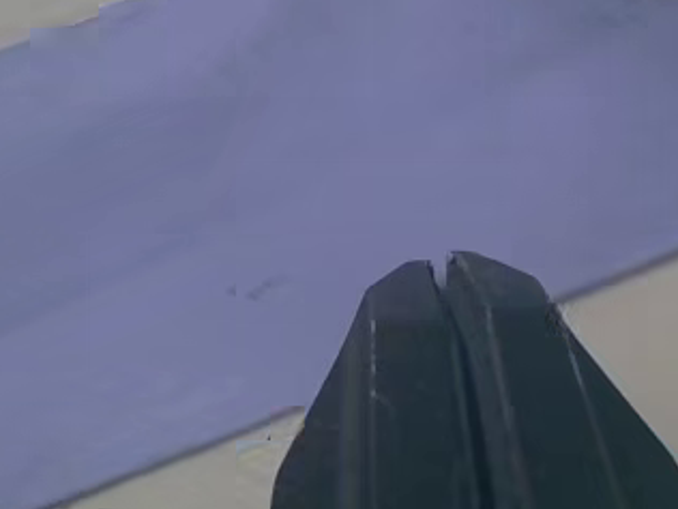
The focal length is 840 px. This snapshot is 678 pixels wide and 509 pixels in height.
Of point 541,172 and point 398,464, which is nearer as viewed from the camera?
point 398,464

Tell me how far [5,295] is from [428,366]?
0.287 feet

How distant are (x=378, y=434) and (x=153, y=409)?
5.9 centimetres

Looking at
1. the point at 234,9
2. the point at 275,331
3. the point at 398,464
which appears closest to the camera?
the point at 398,464

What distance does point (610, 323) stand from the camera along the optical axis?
10.9cm

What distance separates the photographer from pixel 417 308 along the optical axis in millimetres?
80

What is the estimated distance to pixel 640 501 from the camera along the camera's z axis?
0.062 metres

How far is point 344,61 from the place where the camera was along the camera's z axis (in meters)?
0.147

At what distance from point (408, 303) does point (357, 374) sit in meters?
0.012

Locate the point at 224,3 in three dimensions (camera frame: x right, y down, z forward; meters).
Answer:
(-0.022, -0.049, 0.161)

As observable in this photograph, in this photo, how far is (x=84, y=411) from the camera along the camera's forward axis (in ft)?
0.392

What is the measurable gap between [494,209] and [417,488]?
0.064 meters

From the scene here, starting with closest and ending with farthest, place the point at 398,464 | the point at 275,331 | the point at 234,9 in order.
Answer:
the point at 398,464 < the point at 275,331 < the point at 234,9

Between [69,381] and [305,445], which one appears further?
[69,381]

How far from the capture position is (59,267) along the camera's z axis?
5.28 inches

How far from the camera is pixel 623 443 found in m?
0.066

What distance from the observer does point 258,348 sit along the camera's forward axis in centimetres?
11.6

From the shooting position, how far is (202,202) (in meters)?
0.134

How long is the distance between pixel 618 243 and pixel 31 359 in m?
0.086

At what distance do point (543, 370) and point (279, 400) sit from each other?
49 mm

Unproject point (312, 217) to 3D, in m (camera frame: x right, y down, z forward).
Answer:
(-0.004, -0.006, 0.126)

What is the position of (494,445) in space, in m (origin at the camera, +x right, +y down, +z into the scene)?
(0.012, 0.014, 0.065)

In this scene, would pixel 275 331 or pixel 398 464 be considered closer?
pixel 398 464
